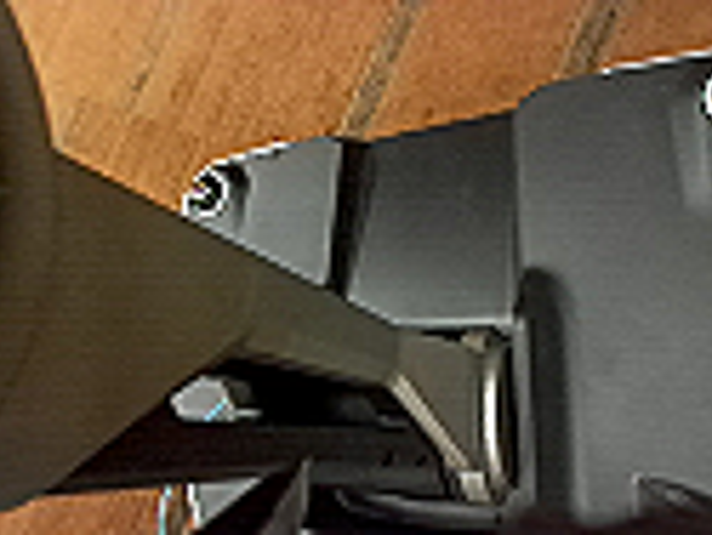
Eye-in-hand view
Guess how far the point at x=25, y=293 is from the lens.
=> 8.8 centimeters
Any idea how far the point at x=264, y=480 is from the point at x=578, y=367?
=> 31.7 centimeters
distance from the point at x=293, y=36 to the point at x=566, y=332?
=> 78.0 centimeters
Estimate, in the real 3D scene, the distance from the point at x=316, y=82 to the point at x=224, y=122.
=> 21.2 centimeters
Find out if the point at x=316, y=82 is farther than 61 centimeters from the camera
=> Yes
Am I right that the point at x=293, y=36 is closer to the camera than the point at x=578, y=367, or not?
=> No
